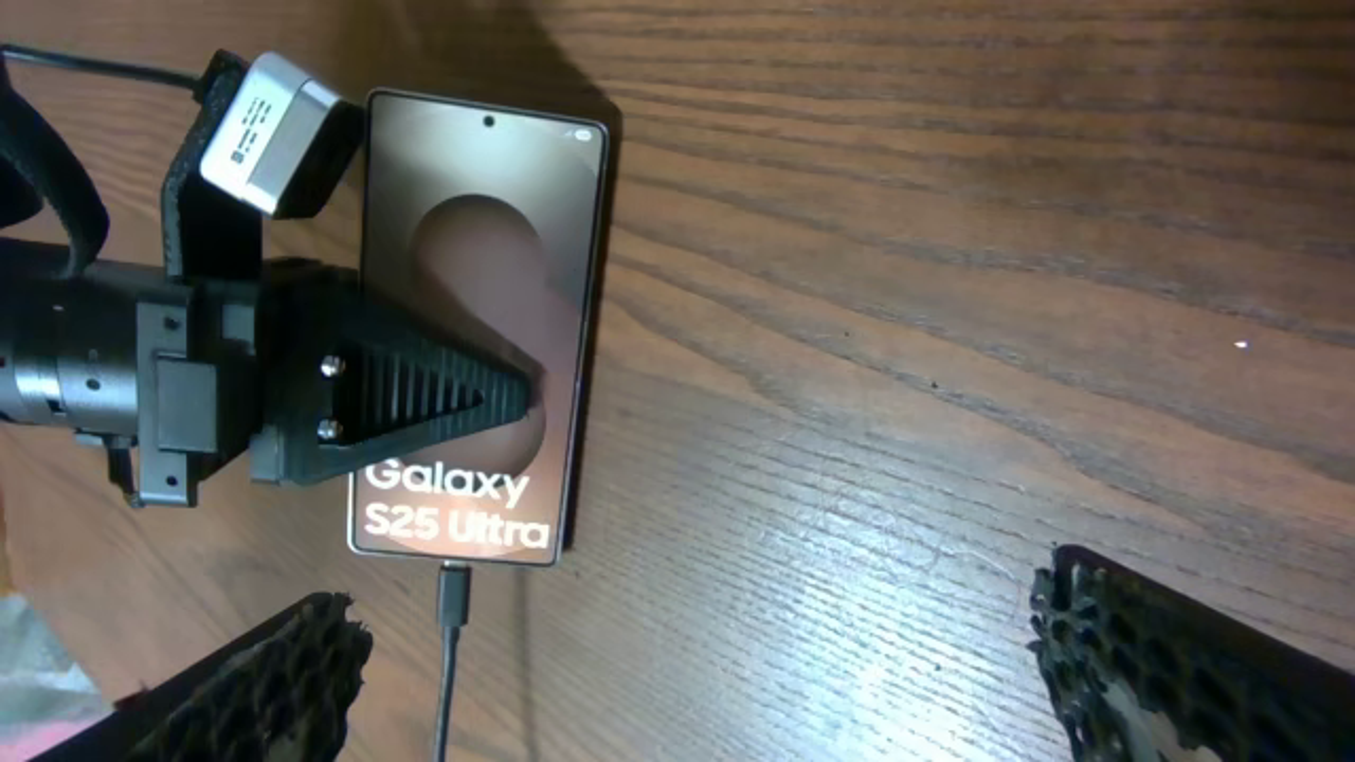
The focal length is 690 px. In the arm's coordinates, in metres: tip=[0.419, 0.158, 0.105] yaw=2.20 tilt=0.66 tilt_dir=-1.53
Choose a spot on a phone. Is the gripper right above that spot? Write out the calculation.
Phone: at (488, 172)
Going straight down, the gripper lands at: (896, 479)
Offset right in the picture ≈ -0.129 m
Offset up in the picture ≈ 0.093 m
Picture right, in the arm's axes = (cos(yaw), sin(yaw)) = (cos(2.20), sin(2.20)) = (-0.589, 0.808)
Picture up, in the arm's axes = (-sin(yaw), cos(yaw)) = (-0.808, -0.589)
Move = offset right × picture right + offset up × picture up = -0.129 × (-0.589, 0.808) + 0.093 × (-0.808, -0.589) = (0.001, -0.159) m
New position = tip + move = (0.419, 0.158) + (0.001, -0.159) = (0.420, -0.001) m
Distance to move = √(0.001² + (-0.159)²) = 0.159 m
Lined up (within 0.02 m)? 0.159 ≥ 0.02, so no
